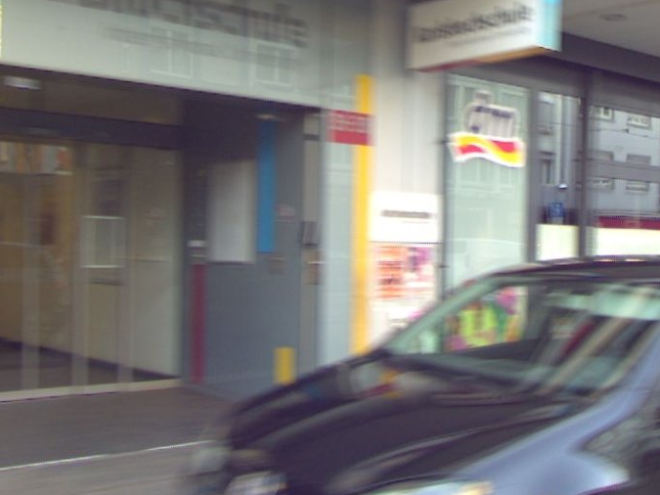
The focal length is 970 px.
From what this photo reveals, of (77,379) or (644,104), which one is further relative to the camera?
(644,104)

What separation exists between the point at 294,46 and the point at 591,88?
12.3 feet

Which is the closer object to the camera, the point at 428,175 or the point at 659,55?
the point at 428,175

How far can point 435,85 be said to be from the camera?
8387 mm

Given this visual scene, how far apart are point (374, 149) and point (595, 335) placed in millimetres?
3081

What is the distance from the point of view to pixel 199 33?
688 centimetres

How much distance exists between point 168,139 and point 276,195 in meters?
1.61

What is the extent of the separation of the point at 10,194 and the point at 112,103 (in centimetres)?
295

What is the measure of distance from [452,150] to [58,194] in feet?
17.4

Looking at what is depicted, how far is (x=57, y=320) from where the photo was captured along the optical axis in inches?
453

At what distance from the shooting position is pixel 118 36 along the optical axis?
6457mm

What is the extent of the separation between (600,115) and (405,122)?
4.68 m

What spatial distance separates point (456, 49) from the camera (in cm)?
765

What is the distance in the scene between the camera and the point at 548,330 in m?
5.50

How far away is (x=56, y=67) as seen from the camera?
20.2 ft

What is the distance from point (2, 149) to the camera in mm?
12848

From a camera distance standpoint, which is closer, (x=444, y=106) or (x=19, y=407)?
(x=19, y=407)

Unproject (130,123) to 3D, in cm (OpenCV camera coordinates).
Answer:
(-181, -108, 886)

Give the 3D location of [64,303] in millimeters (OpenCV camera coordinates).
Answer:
(-3091, 633, 11358)

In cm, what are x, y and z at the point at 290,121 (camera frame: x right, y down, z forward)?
(-32, -99, 794)

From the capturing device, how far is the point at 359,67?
25.6ft

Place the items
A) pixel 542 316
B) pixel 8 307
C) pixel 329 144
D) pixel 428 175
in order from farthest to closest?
pixel 8 307 → pixel 428 175 → pixel 329 144 → pixel 542 316

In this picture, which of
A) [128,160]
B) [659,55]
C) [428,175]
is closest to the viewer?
[428,175]
